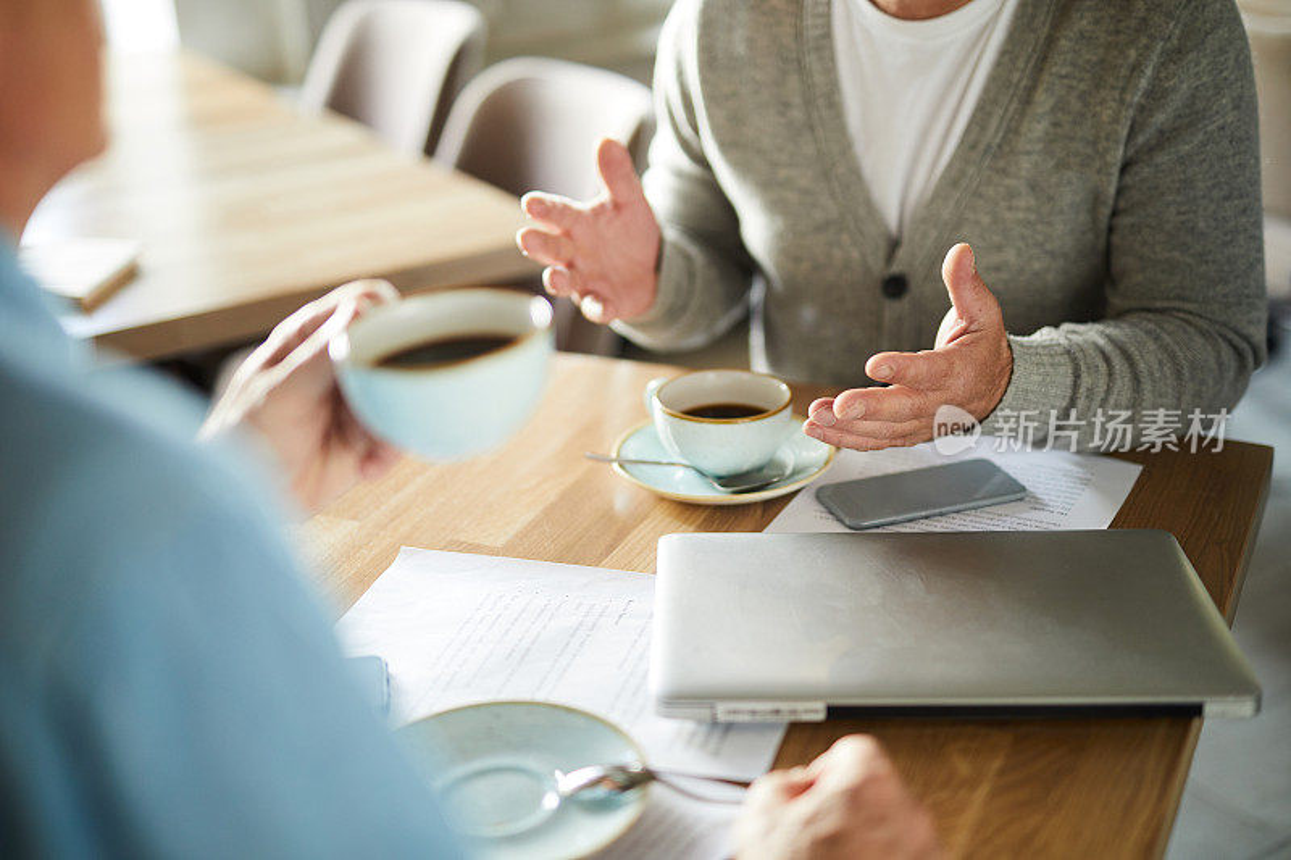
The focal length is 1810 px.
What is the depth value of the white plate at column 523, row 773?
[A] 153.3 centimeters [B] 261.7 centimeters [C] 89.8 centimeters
C
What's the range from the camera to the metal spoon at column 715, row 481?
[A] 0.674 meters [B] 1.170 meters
B
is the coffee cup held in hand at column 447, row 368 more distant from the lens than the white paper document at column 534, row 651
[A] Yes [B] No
B
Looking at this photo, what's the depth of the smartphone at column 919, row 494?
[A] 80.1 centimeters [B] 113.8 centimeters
B
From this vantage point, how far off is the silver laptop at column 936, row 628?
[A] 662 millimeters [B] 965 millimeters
B
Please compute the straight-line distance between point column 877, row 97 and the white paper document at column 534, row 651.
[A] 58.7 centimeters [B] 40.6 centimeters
A
